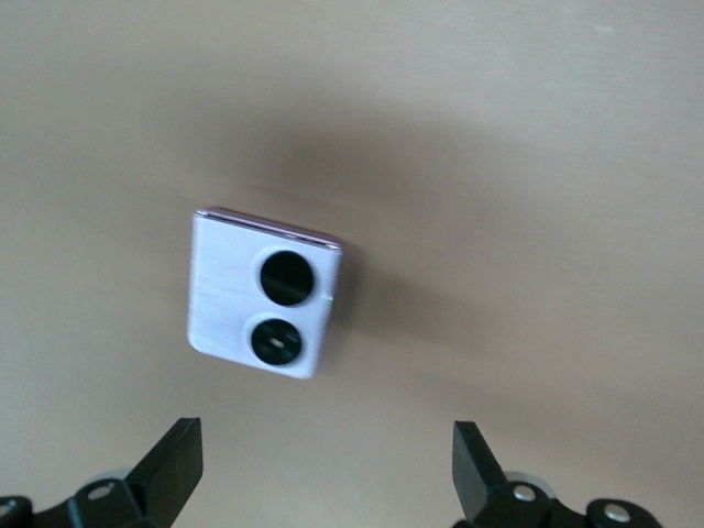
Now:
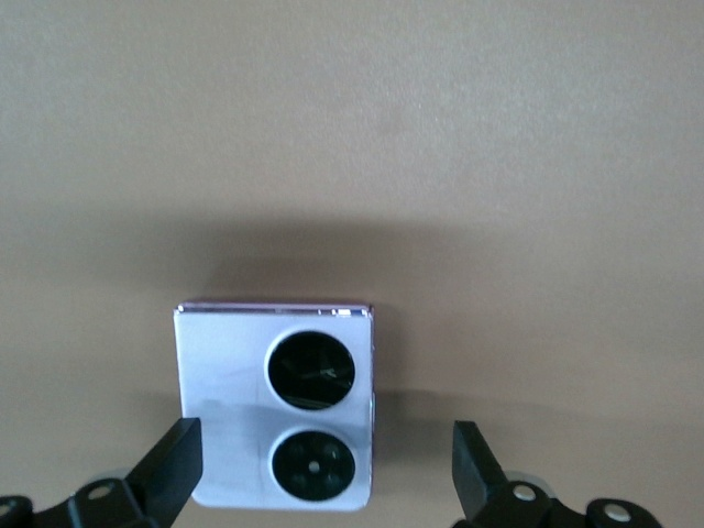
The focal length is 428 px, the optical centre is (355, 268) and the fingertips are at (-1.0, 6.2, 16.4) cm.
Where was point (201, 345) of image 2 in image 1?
[212, 243]
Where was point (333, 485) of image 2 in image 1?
[287, 358]
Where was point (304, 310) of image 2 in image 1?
[290, 235]
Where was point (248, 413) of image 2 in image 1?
[237, 297]
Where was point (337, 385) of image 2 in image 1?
[304, 290]
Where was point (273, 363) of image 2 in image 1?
[262, 266]
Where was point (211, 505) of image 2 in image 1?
[202, 351]
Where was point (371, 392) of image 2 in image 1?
[326, 302]
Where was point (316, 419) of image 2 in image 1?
[284, 312]
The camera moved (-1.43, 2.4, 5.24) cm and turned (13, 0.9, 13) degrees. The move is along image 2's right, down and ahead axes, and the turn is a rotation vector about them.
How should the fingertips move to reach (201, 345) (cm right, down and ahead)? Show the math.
Match in image 1: (212, 243)
Lens distortion: small
With the camera's turn undone = (212, 243) rotated by (-13, -0.9, -13) degrees = (211, 375)
Parallax in y = 375 - 345 = 30 px
Pixels from centre = 375 - 268 = 107 px
Depth = (focal length * move down - pixels from centre * move ahead) / parallax = (428 * 2.4 - 107 * 5.24) / 30 = (1027.2 - 560.68) / 30 = 466.52 / 30 = 15.6 cm
Right of the camera = (x - centre x) * depth / focal length = (201 - 355) * 15.6 / 428 = -5.6 cm
Down from the camera = (y - centre y) * depth / focal length = (345 - 268) * 15.6 / 428 = 2.8 cm
From the fingertips = (right, down, depth) - fingertips = (-5.6, 2.8, 15.6) - (-1.0, 6.2, 16.4) = (-4.6, -3.4, -0.8) cm
If I closed now, would that point be between the fingertips? no
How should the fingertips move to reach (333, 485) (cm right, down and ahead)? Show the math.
Match in image 1: (287, 358)
Lens distortion: small
With the camera's turn undone = (287, 358) rotated by (-13, -0.9, -13) degrees = (310, 481)
Parallax in x = 310 - 333 = -23 px
Pixels from centre = 310 - 355 = -45 px
Depth = (focal length * move right - pixels from centre * move ahead) / parallax = (428 * (-1.43) - (-45) * 5.24) / (-23) = (-612.04 - (-235.8)) / (-23) = -376.24 / (-23) = 16.4 cm
Right of the camera = (x - centre x) * depth / focal length = (333 - 355) * 16.4 / 428 = -0.8 cm
Down from the camera = (y - centre y) * depth / focal length = (485 - 268) * 16.4 / 428 = 8.3 cm
From the fingertips = (right, down, depth) - fingertips = (-0.8, 8.3, 16.4) - (-1.0, 6.2, 16.4) = (0.2, 2.1, 0.0) cm
If I closed now, would that point be between the fingertips? no
